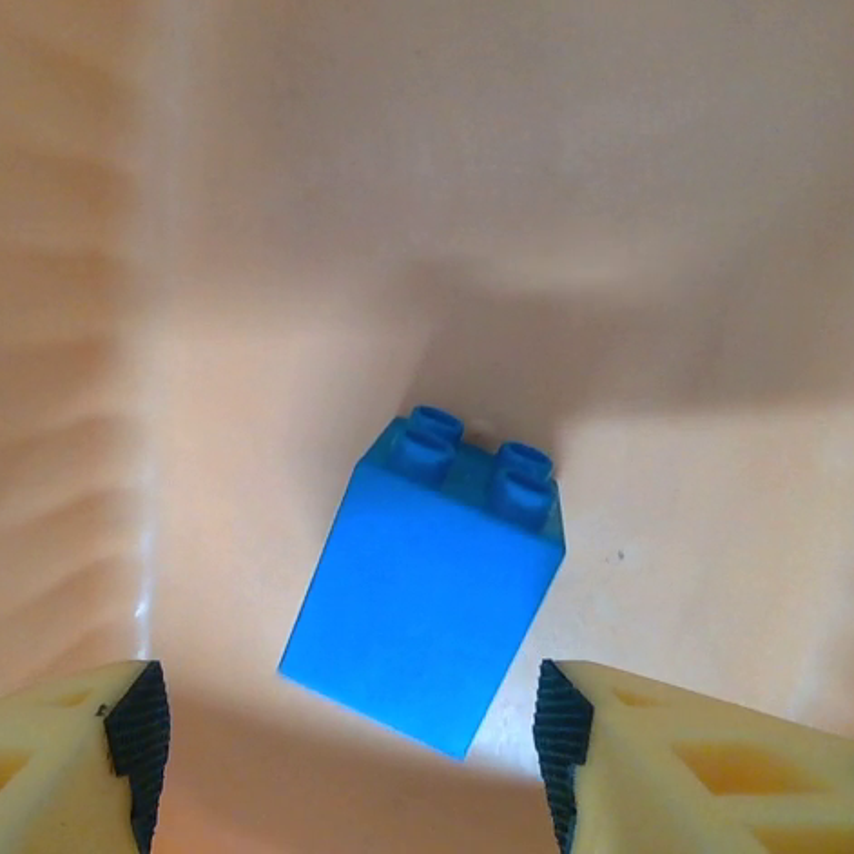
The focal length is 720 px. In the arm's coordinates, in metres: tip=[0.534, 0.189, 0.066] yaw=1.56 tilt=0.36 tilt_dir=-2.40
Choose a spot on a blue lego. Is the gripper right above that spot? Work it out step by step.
Blue lego: pixel (443, 555)
Spot straight below the gripper: (376, 644)
Error right in the picture ≈ 0.010 m
Error up in the picture ≈ 0.015 m
Picture right, in the arm's axes = (cos(yaw), sin(yaw)) = (cos(1.56), sin(1.56)) = (0.011, 1.000)
Picture up, in the arm's axes = (-sin(yaw), cos(yaw)) = (-1.000, 0.011)
Move = error right × picture right + error up × picture up = 0.010 × (0.011, 1.000) + 0.015 × (-1.000, 0.011) = (-0.015, 0.010) m
New position = tip + move = (0.534, 0.189) + (-0.015, 0.010) = (0.519, 0.199) m
Length of the move = √((-0.015)² + 0.010²) = 0.018 m
Lined up (within 0.02 m)? 0.018 < 0.02, so yes
